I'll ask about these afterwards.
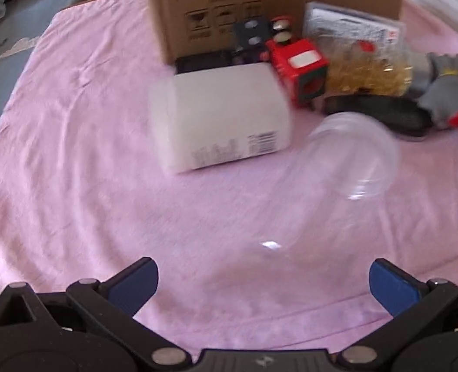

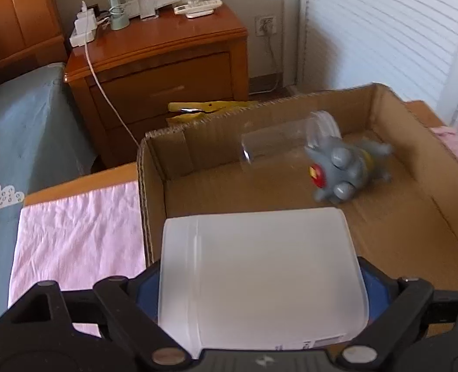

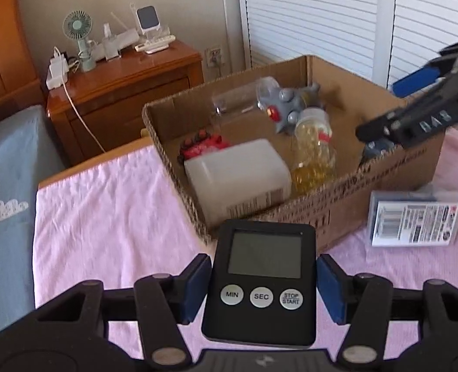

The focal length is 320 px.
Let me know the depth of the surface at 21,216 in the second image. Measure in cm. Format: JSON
{"estimate_cm": 33.4}
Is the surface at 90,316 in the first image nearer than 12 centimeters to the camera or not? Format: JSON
{"estimate": true}
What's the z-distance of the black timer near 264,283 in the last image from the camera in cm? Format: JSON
{"estimate_cm": 13.1}
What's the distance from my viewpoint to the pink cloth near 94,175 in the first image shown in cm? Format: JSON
{"estimate_cm": 21.8}
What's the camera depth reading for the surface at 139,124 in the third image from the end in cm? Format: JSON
{"estimate_cm": 24.4}
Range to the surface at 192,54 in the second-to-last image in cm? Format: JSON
{"estimate_cm": 77.0}
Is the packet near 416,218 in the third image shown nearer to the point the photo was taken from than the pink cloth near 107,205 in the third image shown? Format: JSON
{"estimate": true}
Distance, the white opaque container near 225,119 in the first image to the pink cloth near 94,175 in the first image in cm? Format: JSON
{"estimate_cm": 10.4}
